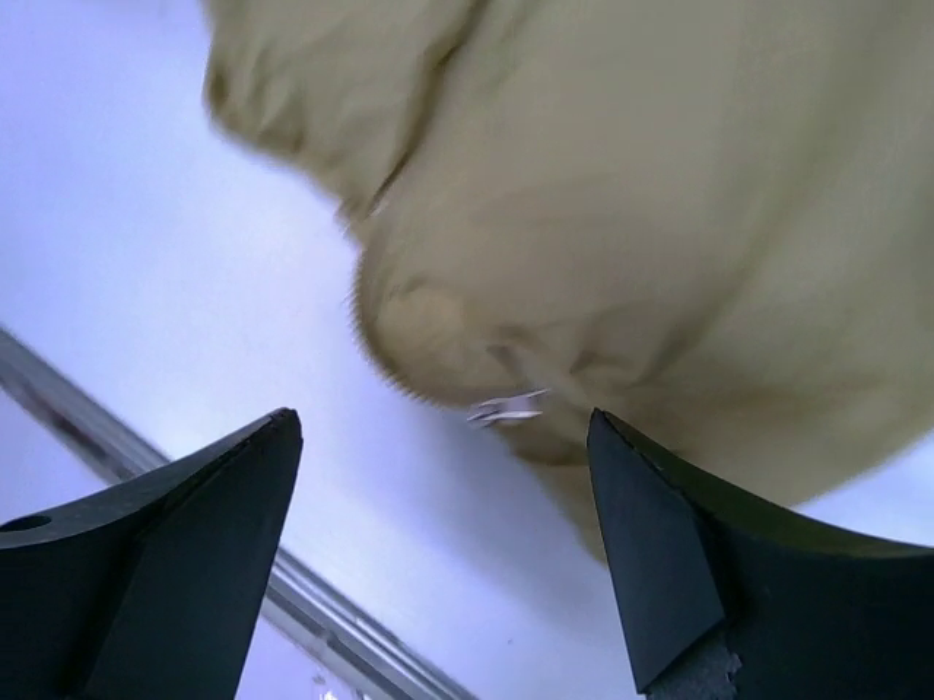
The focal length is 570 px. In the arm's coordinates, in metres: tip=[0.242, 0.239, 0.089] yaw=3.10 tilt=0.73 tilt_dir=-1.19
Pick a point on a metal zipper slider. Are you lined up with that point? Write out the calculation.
Metal zipper slider: at (514, 409)
Where the gripper would land if lowered straight down: (519, 358)
Gap right in the picture ≈ -0.001 m
Gap up in the picture ≈ -0.021 m
Picture right, in the arm's axes = (cos(yaw), sin(yaw)) = (cos(3.10), sin(3.10)) = (-0.999, 0.042)
Picture up, in the arm's axes = (-sin(yaw), cos(yaw)) = (-0.042, -0.999)
Move = gap right × picture right + gap up × picture up = -0.001 × (-0.999, 0.042) + (-0.021) × (-0.042, -0.999) = (0.002, 0.021) m
Goal = tip + move = (0.242, 0.239) + (0.002, 0.021) = (0.244, 0.260) m
Distance to move = √(0.002² + 0.021²) = 0.021 m
Lined up (within 0.02 m)? 0.021 ≥ 0.02, so no
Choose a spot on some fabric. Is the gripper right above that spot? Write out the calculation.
Fabric: at (647, 210)
Where the gripper would land if lowered straight down: (519, 358)
Gap right in the picture ≈ 0.045 m
Gap up in the picture ≈ 0.055 m
Picture right, in the arm's axes = (cos(yaw), sin(yaw)) = (cos(3.10), sin(3.10)) = (-0.999, 0.042)
Picture up, in the arm's axes = (-sin(yaw), cos(yaw)) = (-0.042, -0.999)
Move = gap right × picture right + gap up × picture up = 0.045 × (-0.999, 0.042) + 0.055 × (-0.042, -0.999) = (-0.047, -0.053) m
Goal = tip + move = (0.242, 0.239) + (-0.047, -0.053) = (0.195, 0.186) m
Distance to move = √((-0.047)² + (-0.053)²) = 0.071 m
Lined up (within 0.02 m)? 0.071 ≥ 0.02, so no
